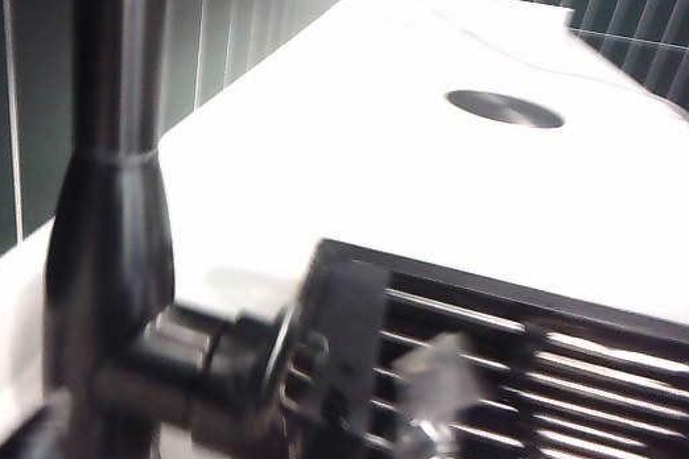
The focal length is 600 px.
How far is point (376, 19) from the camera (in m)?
1.41
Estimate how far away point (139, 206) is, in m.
0.17
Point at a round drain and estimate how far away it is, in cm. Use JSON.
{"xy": [502, 108], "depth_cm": 85.5}
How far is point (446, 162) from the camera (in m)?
0.62
